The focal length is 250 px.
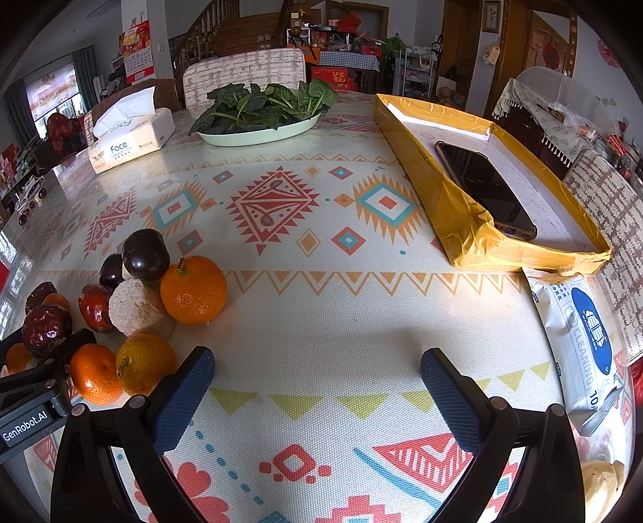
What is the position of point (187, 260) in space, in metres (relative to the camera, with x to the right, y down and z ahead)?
(-0.065, -0.009, 0.111)

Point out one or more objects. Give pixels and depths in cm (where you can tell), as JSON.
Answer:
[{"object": "plum", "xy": [145, 254], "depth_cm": 10.1}, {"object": "phone", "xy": [486, 189], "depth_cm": 18.9}, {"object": "wipes pack", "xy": [578, 345]}, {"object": "yellow tray", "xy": [461, 225], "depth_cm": 13.0}, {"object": "tissue box", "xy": [133, 136], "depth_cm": 24.1}, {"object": "yellowish orange", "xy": [144, 363], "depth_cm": 8.3}]

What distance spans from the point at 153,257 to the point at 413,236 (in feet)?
0.53

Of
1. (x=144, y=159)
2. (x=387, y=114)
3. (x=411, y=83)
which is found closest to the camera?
(x=387, y=114)

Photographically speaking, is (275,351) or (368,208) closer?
(275,351)

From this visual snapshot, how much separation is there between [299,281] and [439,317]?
0.273 feet

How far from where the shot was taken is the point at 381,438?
9.1 centimetres

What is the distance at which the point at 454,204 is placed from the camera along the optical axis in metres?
0.13

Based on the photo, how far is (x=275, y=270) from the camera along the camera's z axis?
5.75 inches

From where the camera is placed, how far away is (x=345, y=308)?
13.1 cm

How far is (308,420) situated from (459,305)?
107mm

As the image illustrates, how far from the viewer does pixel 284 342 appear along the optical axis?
12.0 centimetres

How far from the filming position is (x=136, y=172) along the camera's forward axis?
245 millimetres

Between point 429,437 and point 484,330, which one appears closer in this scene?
point 429,437

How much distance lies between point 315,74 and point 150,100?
1.88 meters

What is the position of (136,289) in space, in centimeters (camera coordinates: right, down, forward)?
(-9.0, 0.6, 9.9)

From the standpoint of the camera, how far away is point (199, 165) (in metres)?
0.23

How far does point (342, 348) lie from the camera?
118 millimetres
